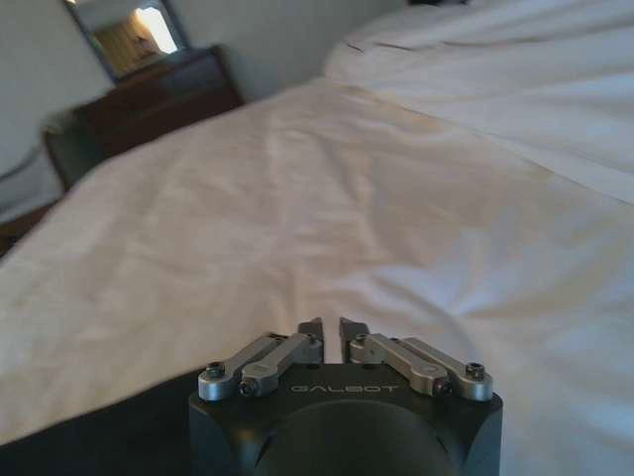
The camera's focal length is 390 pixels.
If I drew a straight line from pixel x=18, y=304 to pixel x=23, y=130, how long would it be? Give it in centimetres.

327.7

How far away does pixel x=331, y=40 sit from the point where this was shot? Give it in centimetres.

315.8

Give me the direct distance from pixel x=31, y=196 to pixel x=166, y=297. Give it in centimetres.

354.2

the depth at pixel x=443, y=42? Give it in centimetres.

71.2

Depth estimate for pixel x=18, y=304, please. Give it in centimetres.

63.5

